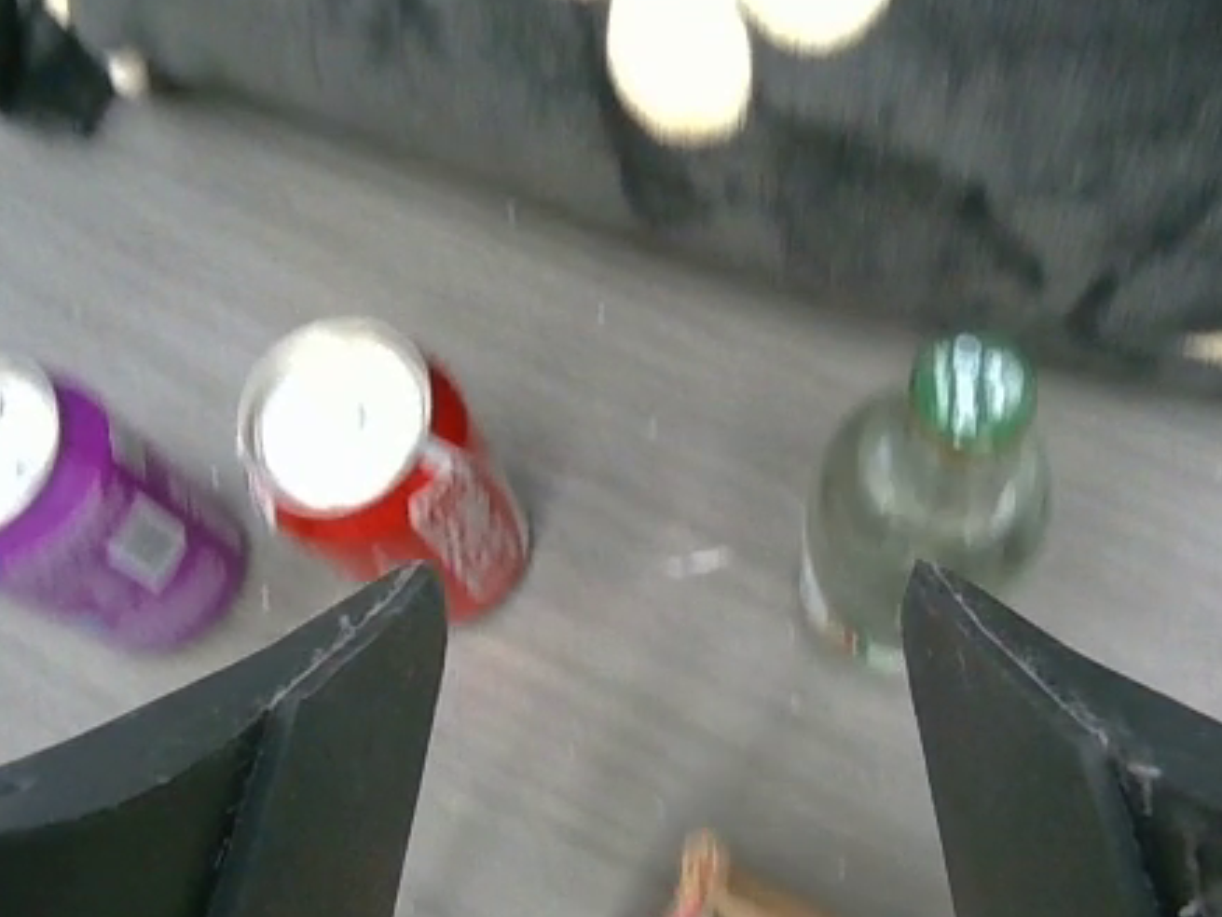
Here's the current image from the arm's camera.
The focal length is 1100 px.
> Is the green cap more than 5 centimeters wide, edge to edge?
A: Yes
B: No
B: No
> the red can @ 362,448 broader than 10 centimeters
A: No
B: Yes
A: No
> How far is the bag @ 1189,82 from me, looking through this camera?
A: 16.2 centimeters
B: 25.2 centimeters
B: 25.2 centimeters
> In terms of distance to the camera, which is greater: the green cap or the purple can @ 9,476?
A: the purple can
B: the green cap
A: the purple can
